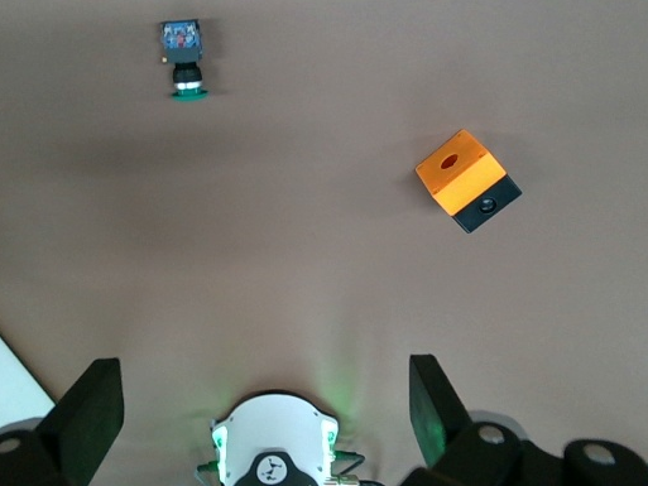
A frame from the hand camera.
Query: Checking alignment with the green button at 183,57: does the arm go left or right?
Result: Left, no doubt.
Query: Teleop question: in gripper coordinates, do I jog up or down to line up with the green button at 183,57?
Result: It's up.
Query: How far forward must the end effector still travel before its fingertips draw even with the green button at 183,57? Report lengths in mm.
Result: Something like 334 mm.
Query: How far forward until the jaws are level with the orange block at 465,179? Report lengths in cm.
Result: 33.8 cm.
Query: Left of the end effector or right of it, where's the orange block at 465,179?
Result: Confirmed: right.
